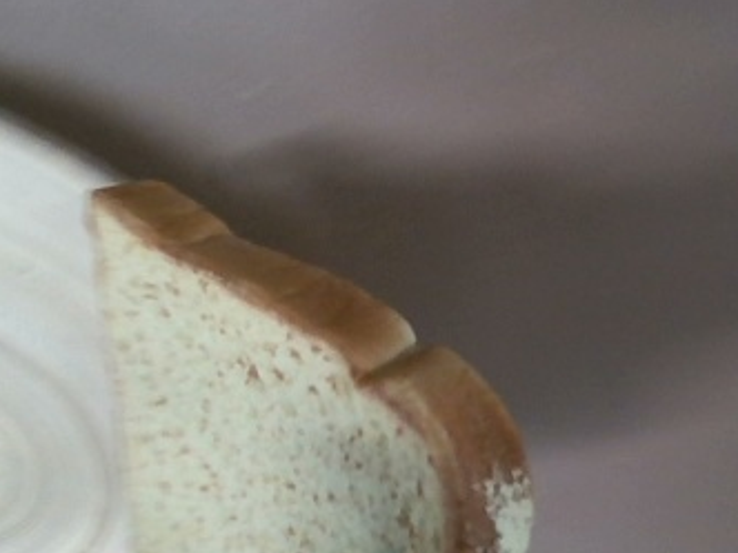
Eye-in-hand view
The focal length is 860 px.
Give me the range from the camera to pixel (594, 205). Answer in a sentence. That's 280 millimeters.
What distance separates pixel (310, 29) from pixel (383, 32)? Answer in a sentence. It's about 22 millimeters.
Between pixel (619, 434) and pixel (114, 483), how far is it? Answer in a sentence. They're about 178 millimeters apart.
